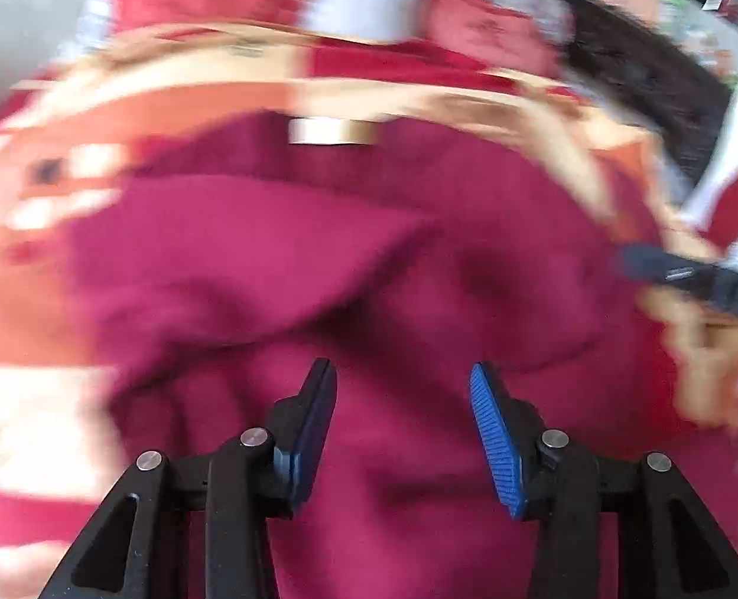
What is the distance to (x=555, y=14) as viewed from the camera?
2.501 feet

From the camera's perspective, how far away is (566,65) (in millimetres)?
986

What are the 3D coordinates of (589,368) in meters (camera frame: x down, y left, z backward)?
(0.047, -0.142, -0.202)

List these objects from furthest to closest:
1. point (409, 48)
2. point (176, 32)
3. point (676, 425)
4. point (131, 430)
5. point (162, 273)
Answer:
point (409, 48)
point (176, 32)
point (676, 425)
point (162, 273)
point (131, 430)

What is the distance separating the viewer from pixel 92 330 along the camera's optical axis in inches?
5.85

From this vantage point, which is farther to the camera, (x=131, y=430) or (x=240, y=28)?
(x=240, y=28)

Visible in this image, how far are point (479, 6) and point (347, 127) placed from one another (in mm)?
810

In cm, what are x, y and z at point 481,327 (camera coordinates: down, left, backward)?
(1.7, -6.6, -20.7)

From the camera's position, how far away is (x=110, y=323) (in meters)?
0.15

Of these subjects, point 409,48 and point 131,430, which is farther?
point 409,48

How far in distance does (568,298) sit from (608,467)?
7.00 inches

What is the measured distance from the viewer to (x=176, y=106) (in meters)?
0.24

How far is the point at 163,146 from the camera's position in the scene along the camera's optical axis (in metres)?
0.22

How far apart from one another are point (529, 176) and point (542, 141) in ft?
0.33

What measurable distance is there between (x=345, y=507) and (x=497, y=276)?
0.17 m

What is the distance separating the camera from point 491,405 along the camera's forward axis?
0.09 m

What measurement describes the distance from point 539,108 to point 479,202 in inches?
9.29

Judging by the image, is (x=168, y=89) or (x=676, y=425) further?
(x=168, y=89)

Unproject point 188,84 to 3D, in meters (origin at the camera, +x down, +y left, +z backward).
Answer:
(-0.189, 0.167, -0.255)

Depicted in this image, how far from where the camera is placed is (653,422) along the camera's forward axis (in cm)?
19.6

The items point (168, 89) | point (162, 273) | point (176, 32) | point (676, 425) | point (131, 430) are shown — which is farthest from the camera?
point (176, 32)

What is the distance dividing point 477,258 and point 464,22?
78.3 centimetres

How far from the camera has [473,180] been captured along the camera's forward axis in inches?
10.09
